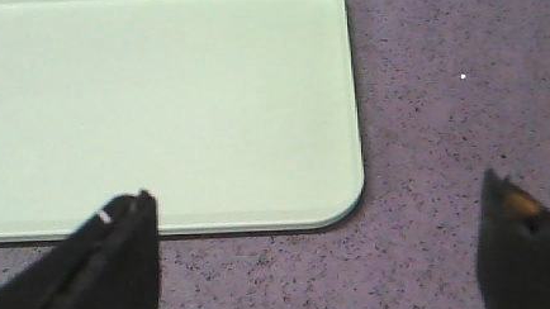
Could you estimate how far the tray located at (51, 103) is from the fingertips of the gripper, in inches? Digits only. 15.4
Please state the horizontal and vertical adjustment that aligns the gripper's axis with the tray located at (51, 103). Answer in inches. 7.5 left, 4.6 down
